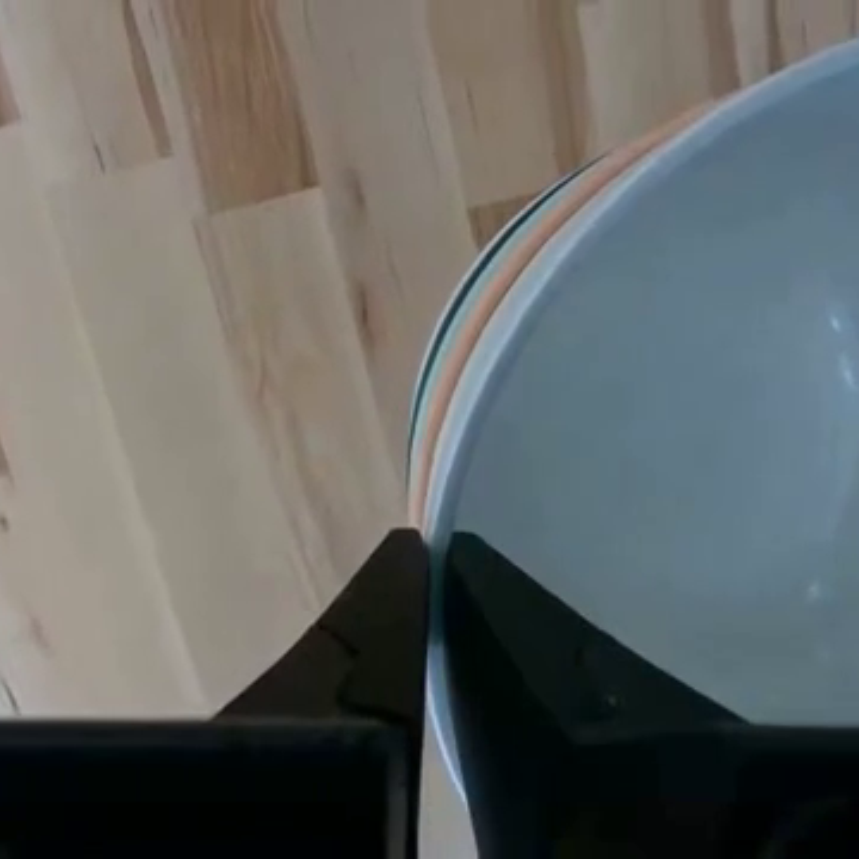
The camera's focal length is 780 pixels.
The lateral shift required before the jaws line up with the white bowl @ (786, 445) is 2.6 inches right.
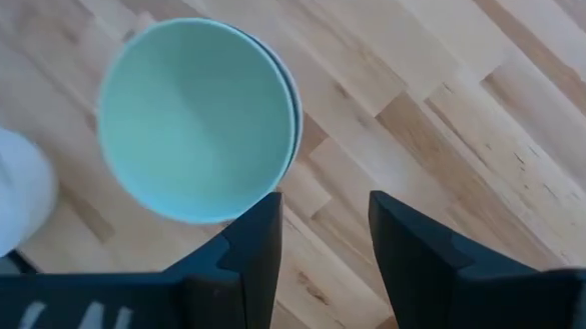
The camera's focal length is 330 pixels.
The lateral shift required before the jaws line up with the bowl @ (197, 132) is 3.9 inches left.
